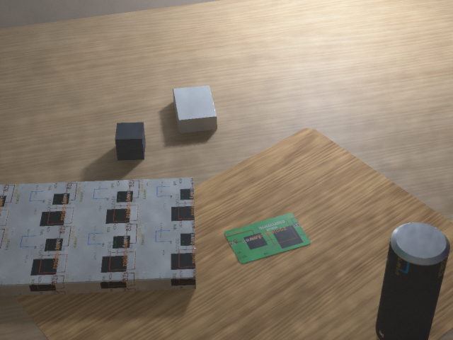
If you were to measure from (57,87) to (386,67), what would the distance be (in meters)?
0.47

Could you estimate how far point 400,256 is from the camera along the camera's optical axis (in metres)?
0.72

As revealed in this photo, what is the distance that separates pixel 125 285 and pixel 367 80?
0.50m

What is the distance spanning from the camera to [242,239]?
922 mm

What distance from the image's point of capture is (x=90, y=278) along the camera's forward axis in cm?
85.8

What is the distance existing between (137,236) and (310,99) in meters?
0.35

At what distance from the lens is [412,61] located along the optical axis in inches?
47.21

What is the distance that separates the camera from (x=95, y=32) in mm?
1270

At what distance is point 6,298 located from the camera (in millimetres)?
861

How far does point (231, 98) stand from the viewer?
113.3 cm

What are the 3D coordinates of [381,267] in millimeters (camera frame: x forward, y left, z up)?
(889, -170, -106)

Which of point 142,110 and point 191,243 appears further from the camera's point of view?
point 142,110

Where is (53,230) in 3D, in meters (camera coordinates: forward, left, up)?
(0.913, 0.194, -0.068)

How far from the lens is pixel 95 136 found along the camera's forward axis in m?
1.07

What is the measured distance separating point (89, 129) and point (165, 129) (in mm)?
102

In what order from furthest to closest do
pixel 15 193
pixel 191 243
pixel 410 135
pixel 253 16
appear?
1. pixel 253 16
2. pixel 410 135
3. pixel 15 193
4. pixel 191 243

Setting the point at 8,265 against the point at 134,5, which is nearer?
the point at 8,265
